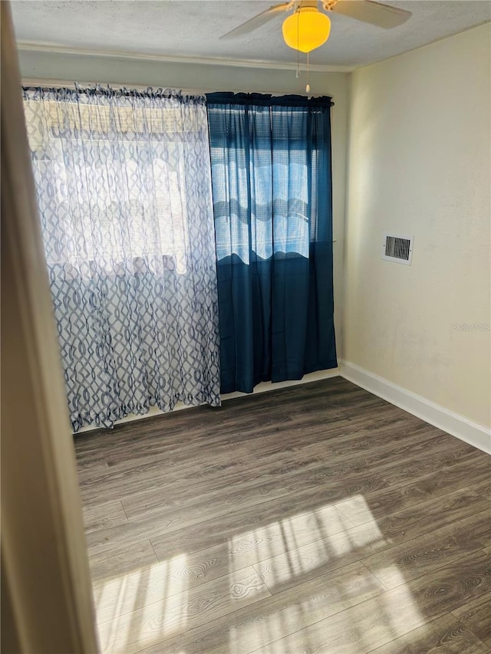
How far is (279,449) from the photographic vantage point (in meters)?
3.05

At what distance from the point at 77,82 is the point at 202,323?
1693 mm

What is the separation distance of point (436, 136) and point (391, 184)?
472 millimetres

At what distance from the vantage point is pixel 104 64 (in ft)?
9.64

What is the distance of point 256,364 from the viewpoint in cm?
376

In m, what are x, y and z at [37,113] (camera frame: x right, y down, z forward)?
(-1.18, -1.22, 2.76)

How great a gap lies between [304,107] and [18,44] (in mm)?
1844

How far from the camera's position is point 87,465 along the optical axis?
293 cm

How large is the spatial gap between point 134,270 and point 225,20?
5.04ft

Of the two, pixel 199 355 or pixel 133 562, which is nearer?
pixel 133 562

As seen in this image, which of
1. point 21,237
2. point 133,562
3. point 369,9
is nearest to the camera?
point 21,237

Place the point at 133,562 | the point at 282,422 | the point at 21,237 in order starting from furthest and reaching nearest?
1. the point at 282,422
2. the point at 133,562
3. the point at 21,237

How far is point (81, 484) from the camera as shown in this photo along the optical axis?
109 inches

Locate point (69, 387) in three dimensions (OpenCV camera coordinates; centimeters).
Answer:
(-115, 40, 317)

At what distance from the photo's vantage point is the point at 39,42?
2.65 m

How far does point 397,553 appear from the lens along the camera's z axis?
85.1 inches

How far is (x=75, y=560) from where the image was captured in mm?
502

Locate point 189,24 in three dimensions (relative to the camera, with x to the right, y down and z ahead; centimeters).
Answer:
(-28, -151, 242)

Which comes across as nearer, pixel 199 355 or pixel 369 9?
pixel 369 9

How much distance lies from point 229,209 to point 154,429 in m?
1.61

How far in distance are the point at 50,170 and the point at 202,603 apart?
2.42m

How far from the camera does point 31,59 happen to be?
2768 millimetres
